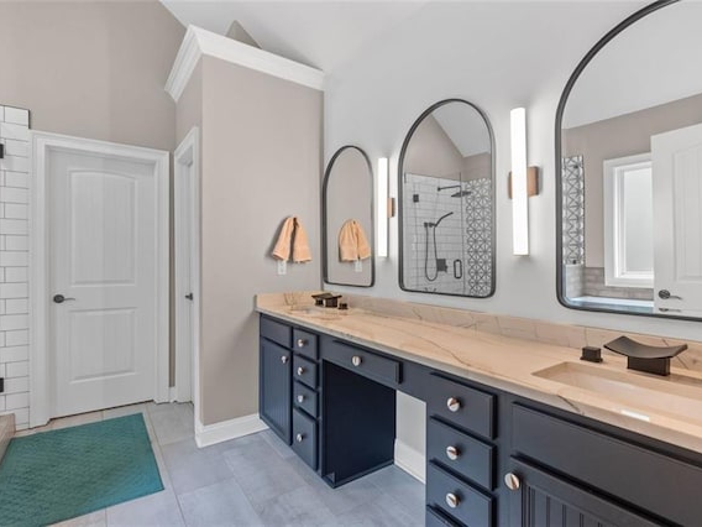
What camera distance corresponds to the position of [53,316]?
9.24ft

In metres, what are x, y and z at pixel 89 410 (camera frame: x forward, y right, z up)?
(2.95, -2.05, -1.15)

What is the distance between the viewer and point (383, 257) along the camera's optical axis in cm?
239

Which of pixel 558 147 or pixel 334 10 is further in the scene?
pixel 334 10

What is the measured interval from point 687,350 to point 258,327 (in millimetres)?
2288

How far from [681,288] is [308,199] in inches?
89.8

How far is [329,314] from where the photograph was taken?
2.32 m

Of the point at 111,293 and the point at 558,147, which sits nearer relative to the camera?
the point at 558,147

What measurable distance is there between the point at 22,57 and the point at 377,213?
9.00ft

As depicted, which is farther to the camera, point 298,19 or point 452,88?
point 298,19

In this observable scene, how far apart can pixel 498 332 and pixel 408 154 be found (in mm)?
1133

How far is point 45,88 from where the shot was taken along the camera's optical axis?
107 inches

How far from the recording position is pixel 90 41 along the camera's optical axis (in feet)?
9.46

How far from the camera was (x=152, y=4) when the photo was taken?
3.11 meters

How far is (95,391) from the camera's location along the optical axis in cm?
298

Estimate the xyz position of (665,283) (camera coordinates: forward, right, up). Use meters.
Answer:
(1.23, 1.04, -0.07)

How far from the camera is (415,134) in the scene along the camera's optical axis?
216 cm

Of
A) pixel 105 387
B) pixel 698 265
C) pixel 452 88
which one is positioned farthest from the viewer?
pixel 105 387

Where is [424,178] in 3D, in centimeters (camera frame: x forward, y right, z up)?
(213, 42, 48)

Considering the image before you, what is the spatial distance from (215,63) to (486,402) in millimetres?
2584

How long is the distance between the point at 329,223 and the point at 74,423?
7.81 feet

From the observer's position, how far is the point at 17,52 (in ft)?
8.67

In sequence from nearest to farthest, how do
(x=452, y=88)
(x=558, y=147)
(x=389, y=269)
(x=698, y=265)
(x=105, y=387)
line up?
(x=698, y=265)
(x=558, y=147)
(x=452, y=88)
(x=389, y=269)
(x=105, y=387)
